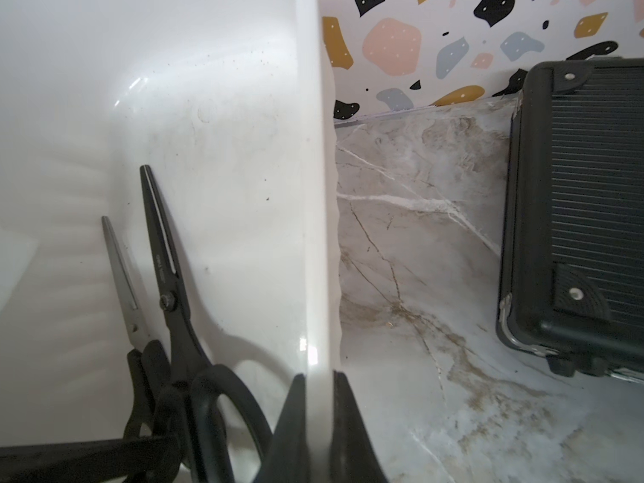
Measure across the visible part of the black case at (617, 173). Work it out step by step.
True size ≈ 20.3 cm
Opposite edges: (617, 59), (617, 376)
Apparent size = 376 - 59 = 317 px
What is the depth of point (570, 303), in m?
0.153
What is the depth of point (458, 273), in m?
0.236
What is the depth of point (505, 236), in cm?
22.8
